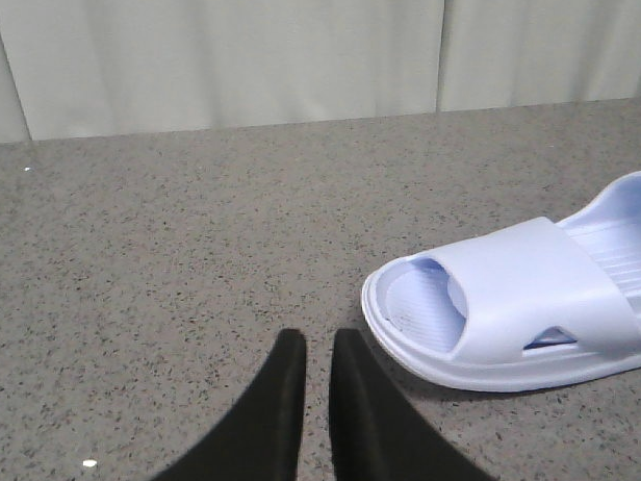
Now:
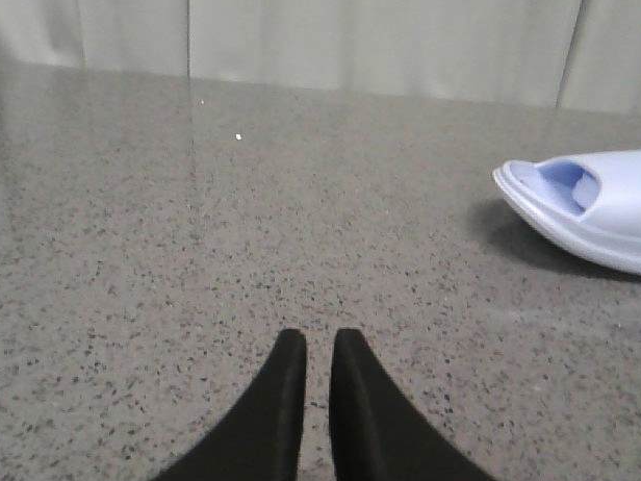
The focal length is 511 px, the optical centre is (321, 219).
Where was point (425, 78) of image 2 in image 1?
[299, 101]
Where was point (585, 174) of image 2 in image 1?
[453, 282]
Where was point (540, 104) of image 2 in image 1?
[422, 109]
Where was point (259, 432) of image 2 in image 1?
on the gripper
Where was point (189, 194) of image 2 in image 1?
[24, 371]
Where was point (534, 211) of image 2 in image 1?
[404, 353]
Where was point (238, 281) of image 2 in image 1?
out of view
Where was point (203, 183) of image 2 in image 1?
[41, 345]
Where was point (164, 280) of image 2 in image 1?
out of view
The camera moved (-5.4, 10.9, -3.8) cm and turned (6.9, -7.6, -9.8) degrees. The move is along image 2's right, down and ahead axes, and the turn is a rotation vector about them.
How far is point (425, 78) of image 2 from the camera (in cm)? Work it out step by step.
Match in image 1: (299, 101)
Lens distortion: small
Corrected for the turn = (299, 101) rotated by (-6.9, 7.6, 9.8) degrees = (381, 167)
Disparity in y = 167 - 78 = 89 px
Pixels from centre = 167 - 219 = -52 px
Depth = (focal length * move down - pixels from centre * move ahead) / disparity = (511 * 10.9 - (-52) * (-3.8)) / 89 = (5569.9 - 197.6) / 89 = 5372.3 / 89 = 60.4 cm
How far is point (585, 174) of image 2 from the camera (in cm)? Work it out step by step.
Match in image 1: (453, 282)
Lens distortion: small
Corrected for the turn = (453, 282) rotated by (-6.9, 7.6, 9.8) degrees = (513, 379)
Disparity in y = 379 - 174 = 205 px
Pixels from centre = 379 - 219 = 160 px
Depth = (focal length * move down - pixels from centre * move ahead) / disparity = (511 * 10.9 - 160 * (-3.8)) / 205 = (5569.9 - (-608)) / 205 = 6177.9 / 205 = 30.1 cm
